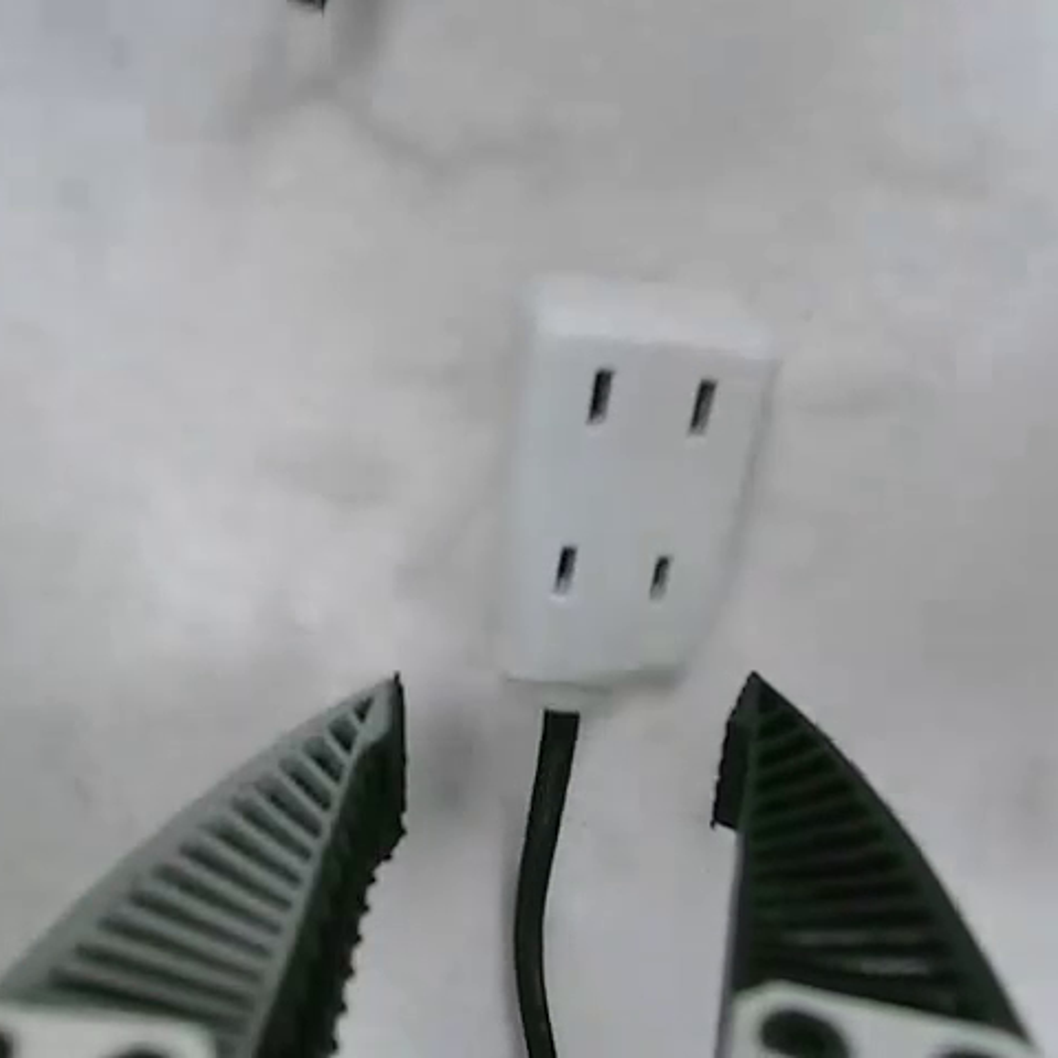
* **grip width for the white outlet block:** 31 mm
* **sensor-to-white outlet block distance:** 126 mm
